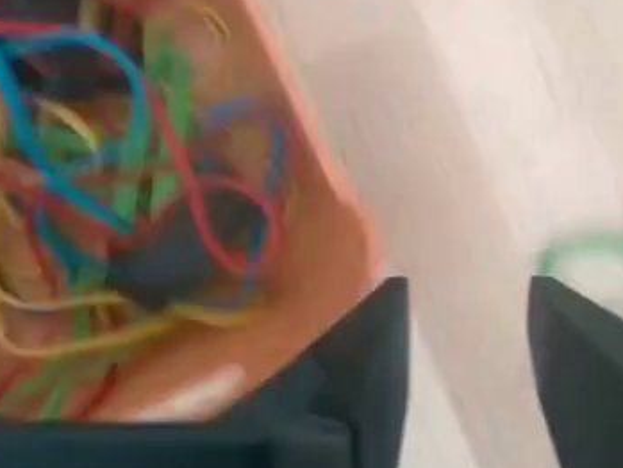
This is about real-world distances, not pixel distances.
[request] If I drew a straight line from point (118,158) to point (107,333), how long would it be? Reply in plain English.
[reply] Going straight from point (118,158) to point (107,333) covers 5.7 centimeters.
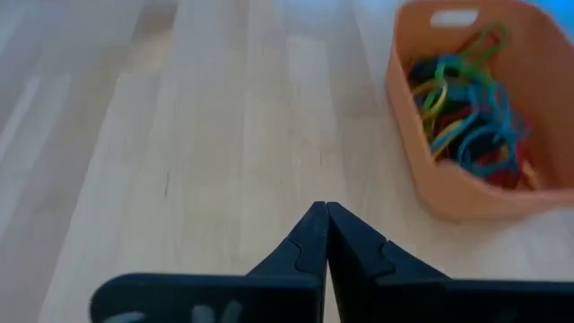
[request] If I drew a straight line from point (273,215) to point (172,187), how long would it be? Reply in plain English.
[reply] Going straight from point (273,215) to point (172,187) covers 9.3 centimeters.
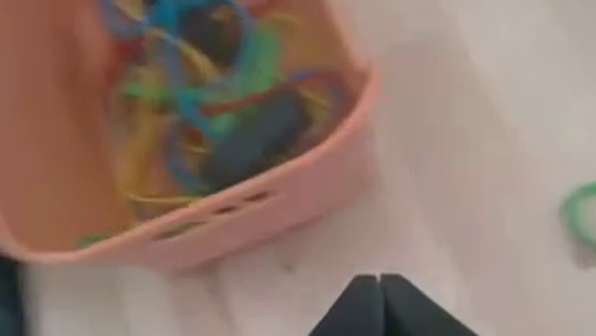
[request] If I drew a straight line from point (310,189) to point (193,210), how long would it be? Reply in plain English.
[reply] Going straight from point (310,189) to point (193,210) covers 4.6 centimeters.
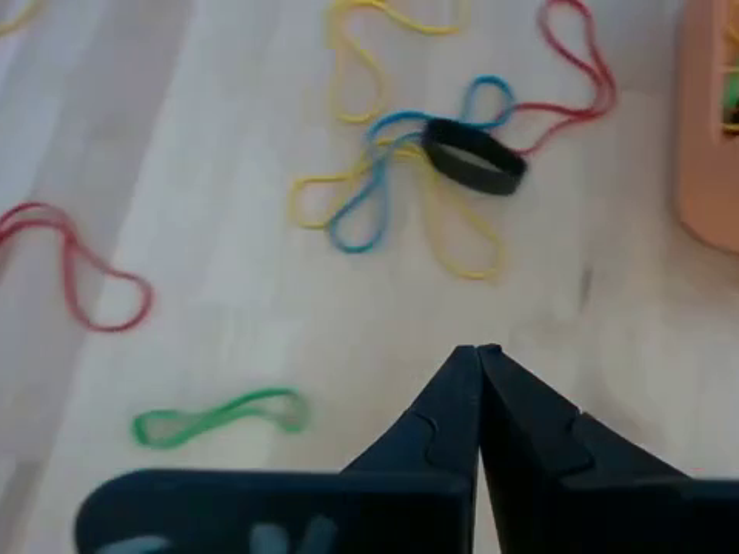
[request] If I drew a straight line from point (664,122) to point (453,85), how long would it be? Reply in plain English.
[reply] Going straight from point (664,122) to point (453,85) covers 12.7 centimeters.
